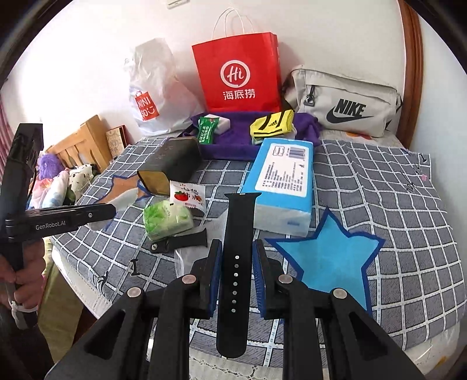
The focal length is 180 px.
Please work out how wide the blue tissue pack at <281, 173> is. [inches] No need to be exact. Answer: I'd say 3 inches.
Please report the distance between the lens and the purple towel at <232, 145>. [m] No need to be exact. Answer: The camera is 0.34 metres from the purple towel at <232, 145>.
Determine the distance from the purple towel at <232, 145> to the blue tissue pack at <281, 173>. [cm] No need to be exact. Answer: Around 15 centimetres, point to point.
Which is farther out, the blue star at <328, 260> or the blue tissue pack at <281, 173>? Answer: The blue tissue pack, I'd say.
